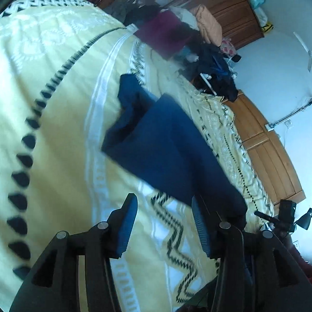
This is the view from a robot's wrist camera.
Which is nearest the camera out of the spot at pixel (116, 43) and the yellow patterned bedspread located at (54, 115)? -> yellow patterned bedspread located at (54, 115)
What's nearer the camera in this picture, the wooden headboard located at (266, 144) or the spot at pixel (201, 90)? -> wooden headboard located at (266, 144)
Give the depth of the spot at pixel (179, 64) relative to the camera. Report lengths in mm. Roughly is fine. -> 1518
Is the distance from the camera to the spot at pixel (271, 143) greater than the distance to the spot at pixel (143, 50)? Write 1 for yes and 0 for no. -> 1
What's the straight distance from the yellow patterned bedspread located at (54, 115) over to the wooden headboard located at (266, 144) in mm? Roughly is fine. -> 1635
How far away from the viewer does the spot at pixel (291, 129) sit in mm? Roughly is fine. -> 1086
